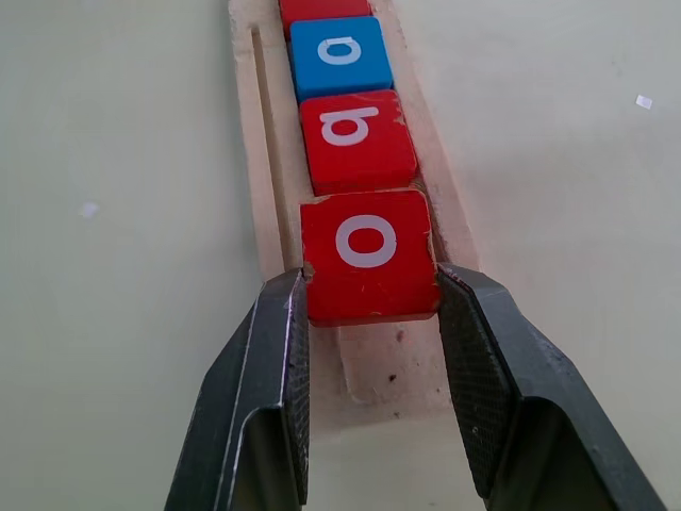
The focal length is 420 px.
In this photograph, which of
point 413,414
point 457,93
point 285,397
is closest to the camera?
point 285,397

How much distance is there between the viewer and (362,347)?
0.367ft

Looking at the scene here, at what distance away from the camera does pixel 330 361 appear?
0.111 meters

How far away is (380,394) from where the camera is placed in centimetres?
10.7

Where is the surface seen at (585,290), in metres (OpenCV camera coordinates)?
(0.072, 0.010, 0.120)

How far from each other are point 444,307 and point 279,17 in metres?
0.125

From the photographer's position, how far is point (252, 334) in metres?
0.071

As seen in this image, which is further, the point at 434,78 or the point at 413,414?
the point at 434,78

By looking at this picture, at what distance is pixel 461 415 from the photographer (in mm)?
79

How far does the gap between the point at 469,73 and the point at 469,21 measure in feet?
0.087

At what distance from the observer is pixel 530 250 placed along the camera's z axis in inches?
4.90

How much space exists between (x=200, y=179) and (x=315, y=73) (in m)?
0.051

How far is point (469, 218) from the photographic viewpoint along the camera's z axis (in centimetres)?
12.9

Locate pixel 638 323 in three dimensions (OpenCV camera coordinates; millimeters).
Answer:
(85, 19, 116)

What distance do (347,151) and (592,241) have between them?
0.078 meters

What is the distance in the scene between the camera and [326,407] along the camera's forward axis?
0.348ft

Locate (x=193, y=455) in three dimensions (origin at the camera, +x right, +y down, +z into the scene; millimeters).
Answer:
(-19, 26, 54)

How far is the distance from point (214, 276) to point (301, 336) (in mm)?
52

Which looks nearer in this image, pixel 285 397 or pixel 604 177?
pixel 285 397

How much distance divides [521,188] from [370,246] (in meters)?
0.063

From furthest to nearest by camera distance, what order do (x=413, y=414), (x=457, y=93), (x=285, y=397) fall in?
1. (x=457, y=93)
2. (x=413, y=414)
3. (x=285, y=397)

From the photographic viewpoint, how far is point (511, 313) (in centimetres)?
7.1

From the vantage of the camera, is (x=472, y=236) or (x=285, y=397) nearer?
(x=285, y=397)
